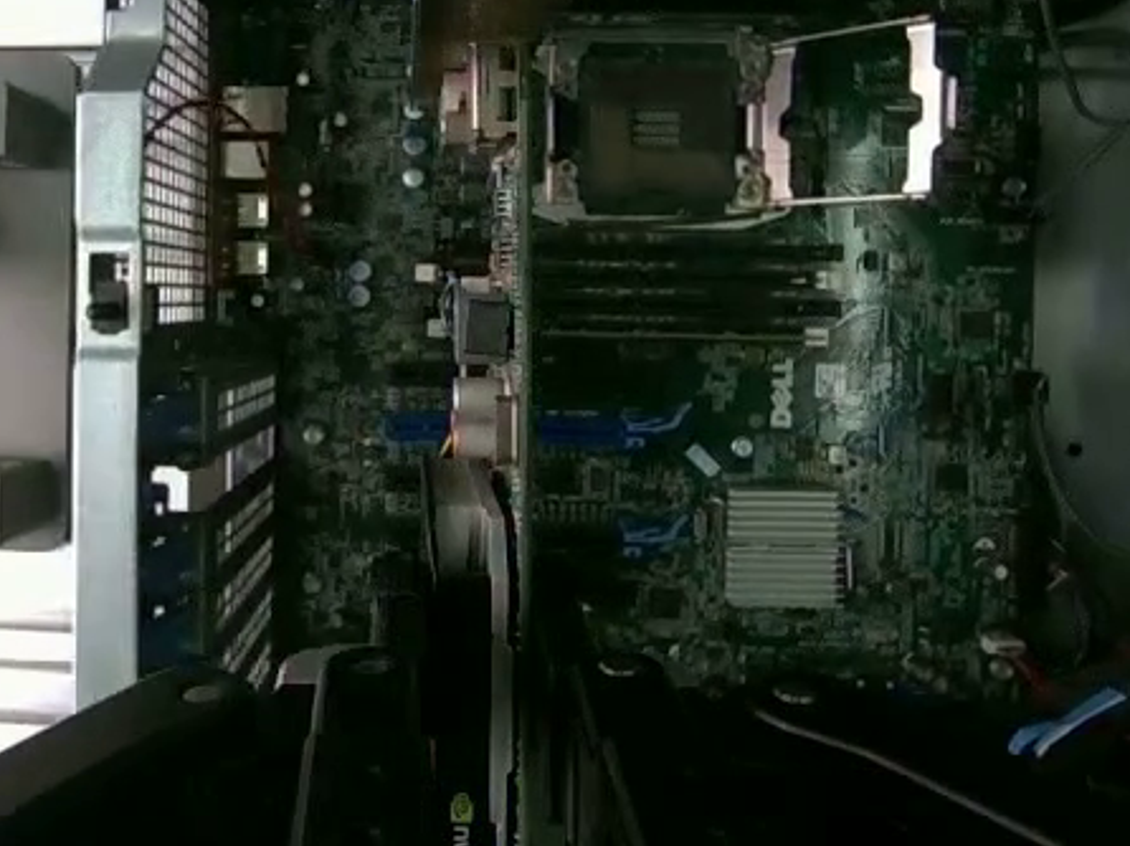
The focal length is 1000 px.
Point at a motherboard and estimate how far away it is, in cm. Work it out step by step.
Pixel: (771, 479)
Opposite edges: (254, 287), (1029, 300)
Apparent size = √((1029 - 254)² + (300 - 287)²) = 775 px
Physical size ≈ 29.6 cm
Depth = focal length · physical size / apparent size = 1000 · 29.6 / 775 = 38.2 cm
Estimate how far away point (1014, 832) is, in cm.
7.8
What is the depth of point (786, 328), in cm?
37.9
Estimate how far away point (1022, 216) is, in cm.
37.4
